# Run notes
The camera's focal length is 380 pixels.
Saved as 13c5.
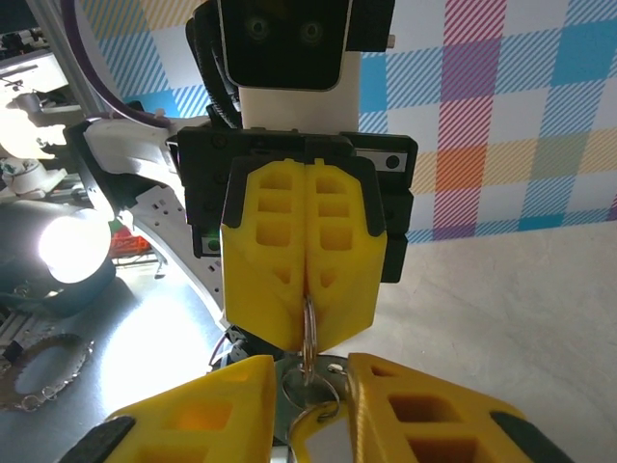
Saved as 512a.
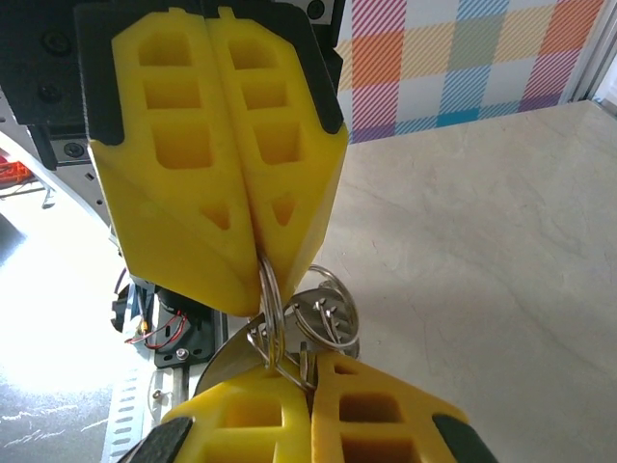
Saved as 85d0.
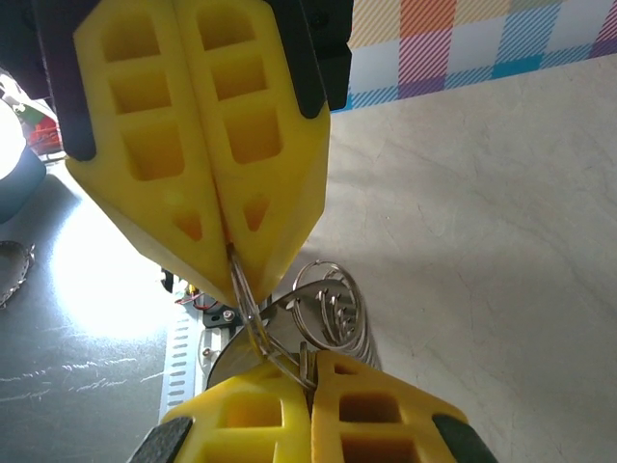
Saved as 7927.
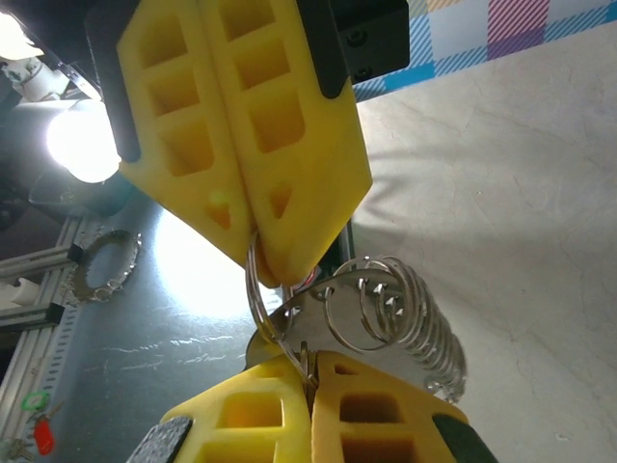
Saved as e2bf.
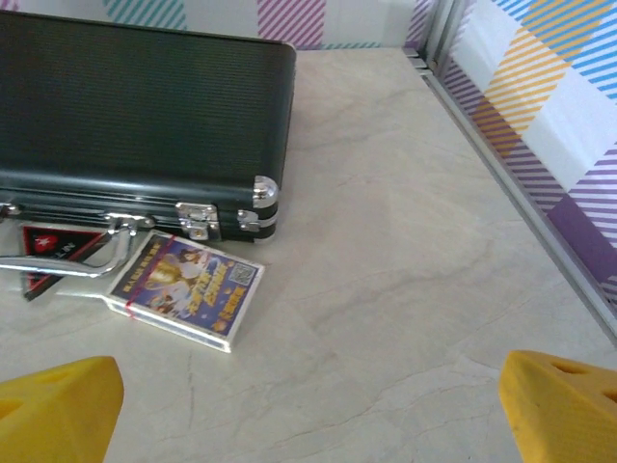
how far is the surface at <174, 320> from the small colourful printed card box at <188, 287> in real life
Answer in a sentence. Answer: The distance is about 2.4 cm.
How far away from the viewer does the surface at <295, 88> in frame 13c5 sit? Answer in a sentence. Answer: I'd estimate 14.5 cm.
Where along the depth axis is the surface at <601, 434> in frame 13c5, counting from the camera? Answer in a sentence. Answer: I'd estimate 42.5 cm.
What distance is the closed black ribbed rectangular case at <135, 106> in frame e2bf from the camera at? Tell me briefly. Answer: 28.3 cm, roughly.
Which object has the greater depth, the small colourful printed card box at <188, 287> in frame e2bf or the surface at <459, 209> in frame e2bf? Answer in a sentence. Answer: The surface at <459, 209> in frame e2bf is more distant.
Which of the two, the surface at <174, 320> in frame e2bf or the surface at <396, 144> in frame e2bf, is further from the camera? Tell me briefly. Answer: Probably the surface at <396, 144> in frame e2bf.
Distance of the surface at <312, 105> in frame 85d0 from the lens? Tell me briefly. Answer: Maybe 7.3 cm.
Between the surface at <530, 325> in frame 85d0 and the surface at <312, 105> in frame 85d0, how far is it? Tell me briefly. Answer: About 42.9 cm, straight-line.
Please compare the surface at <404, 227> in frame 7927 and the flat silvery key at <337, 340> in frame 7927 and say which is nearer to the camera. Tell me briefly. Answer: Going with the flat silvery key at <337, 340> in frame 7927.
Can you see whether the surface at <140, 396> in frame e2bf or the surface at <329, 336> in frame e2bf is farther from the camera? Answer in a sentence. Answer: I'd go with the surface at <329, 336> in frame e2bf.
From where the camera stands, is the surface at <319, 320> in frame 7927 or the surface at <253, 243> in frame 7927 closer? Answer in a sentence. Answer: That would be the surface at <253, 243> in frame 7927.
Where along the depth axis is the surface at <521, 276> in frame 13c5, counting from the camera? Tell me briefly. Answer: Roughly 62.8 cm from the viewpoint.
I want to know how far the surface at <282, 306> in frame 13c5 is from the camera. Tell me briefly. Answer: 9.5 cm from the camera.
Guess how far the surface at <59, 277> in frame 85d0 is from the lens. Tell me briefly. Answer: Looks like 55.6 cm.
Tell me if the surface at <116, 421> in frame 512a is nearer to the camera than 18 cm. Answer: no
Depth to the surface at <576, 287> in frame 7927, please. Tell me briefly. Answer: Somewhere near 38.4 cm.
